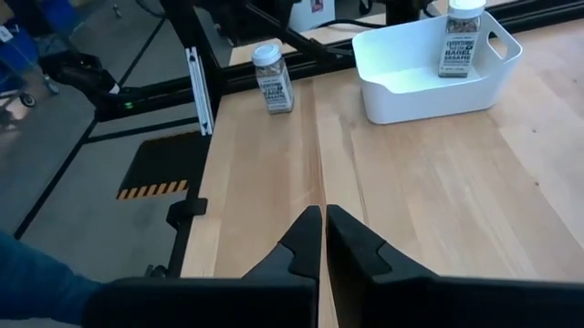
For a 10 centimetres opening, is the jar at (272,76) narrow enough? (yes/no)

yes

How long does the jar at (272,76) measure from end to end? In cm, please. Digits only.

10.8

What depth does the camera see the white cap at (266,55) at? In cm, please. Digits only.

43.0

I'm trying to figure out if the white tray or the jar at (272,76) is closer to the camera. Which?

white tray

